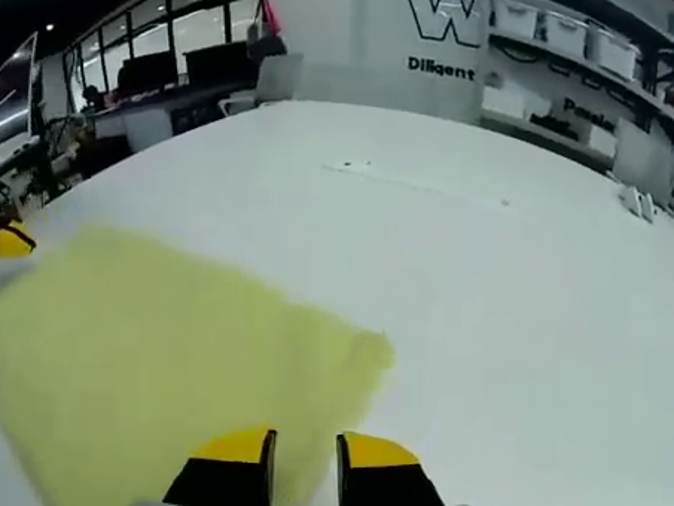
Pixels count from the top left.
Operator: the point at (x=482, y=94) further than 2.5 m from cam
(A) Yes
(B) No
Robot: B
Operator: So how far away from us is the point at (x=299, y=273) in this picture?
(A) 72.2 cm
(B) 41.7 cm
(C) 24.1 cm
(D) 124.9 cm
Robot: C
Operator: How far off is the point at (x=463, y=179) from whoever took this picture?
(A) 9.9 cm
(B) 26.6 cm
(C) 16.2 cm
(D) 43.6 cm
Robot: D
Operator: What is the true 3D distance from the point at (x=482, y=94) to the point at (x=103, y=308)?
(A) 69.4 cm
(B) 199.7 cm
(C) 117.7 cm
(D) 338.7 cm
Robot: B
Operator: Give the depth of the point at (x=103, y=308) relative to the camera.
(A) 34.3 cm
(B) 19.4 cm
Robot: B
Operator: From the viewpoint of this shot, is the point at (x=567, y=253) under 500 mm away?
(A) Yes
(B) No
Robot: A
